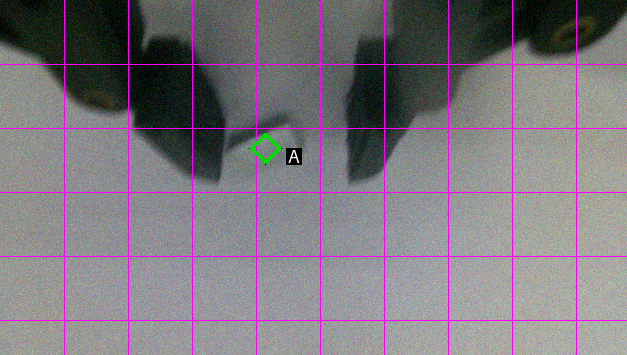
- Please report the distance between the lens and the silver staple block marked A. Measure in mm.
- 107 mm
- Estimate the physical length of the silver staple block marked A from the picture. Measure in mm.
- 23 mm
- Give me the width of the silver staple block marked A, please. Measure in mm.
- 14 mm
